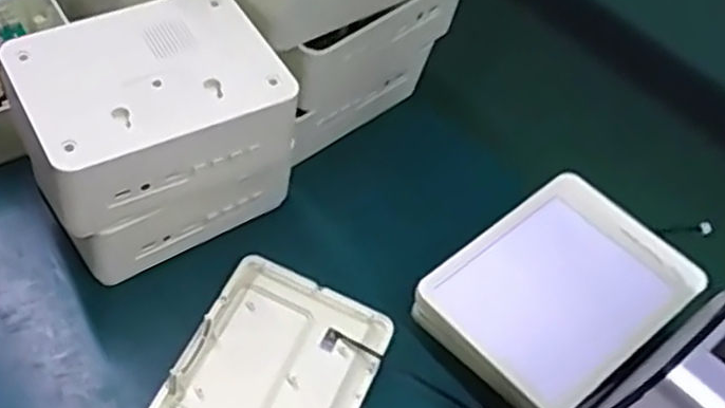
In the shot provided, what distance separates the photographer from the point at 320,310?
42.5 centimetres

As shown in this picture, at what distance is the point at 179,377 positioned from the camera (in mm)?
375

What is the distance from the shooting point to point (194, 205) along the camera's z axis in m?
0.411

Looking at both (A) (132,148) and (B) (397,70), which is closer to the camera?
(A) (132,148)

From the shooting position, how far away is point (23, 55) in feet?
1.204

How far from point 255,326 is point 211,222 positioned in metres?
0.073

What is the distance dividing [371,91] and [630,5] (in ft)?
1.642

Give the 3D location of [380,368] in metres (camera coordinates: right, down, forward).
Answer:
(0.008, 0.094, 0.419)

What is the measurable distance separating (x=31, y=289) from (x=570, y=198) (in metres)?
0.326

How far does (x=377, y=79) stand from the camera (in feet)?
1.677

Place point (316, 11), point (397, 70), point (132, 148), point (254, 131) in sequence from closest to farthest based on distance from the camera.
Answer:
point (132, 148), point (254, 131), point (316, 11), point (397, 70)

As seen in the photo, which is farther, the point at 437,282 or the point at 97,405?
the point at 437,282

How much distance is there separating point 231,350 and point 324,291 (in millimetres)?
70

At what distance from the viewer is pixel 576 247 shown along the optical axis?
455 millimetres

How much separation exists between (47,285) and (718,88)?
30.97 inches

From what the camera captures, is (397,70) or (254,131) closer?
(254,131)

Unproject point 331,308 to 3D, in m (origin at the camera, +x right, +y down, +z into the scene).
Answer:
(-0.021, 0.062, 0.427)

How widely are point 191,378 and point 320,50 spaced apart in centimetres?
20.7

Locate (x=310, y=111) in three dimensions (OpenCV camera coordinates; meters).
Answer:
(-0.037, -0.058, 0.471)

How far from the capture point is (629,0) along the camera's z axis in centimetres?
90.2

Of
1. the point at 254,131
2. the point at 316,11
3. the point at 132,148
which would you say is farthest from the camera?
the point at 316,11

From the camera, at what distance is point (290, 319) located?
0.417m

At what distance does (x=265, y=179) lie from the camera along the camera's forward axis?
0.434 m
